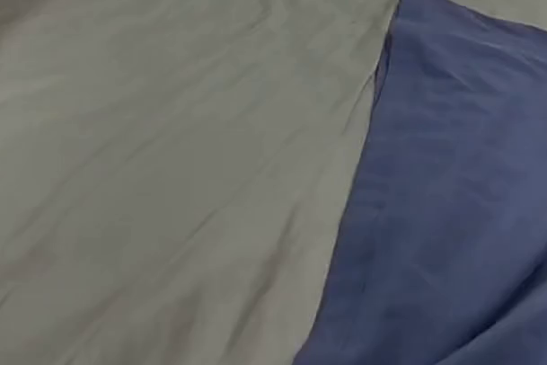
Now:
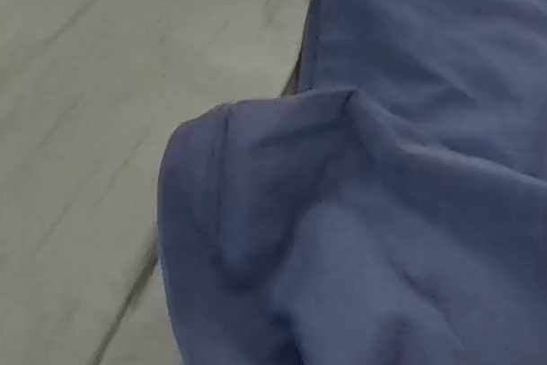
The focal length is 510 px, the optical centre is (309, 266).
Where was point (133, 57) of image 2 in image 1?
[285, 53]
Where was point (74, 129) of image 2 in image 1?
[254, 78]
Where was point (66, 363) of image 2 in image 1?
[254, 164]
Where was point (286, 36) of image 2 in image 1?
[371, 57]
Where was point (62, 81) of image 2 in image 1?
[244, 57]
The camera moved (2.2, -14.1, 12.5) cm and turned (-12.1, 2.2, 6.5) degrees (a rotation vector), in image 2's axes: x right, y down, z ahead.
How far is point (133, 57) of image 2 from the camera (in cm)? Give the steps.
Match in image 1: (285, 53)
Lens distortion: too large to triangulate
Estimated depth ≈ 19.8 cm
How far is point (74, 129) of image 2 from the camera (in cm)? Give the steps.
Match in image 1: (254, 78)
Lens distortion: too large to triangulate
Estimated depth ≈ 17.9 cm
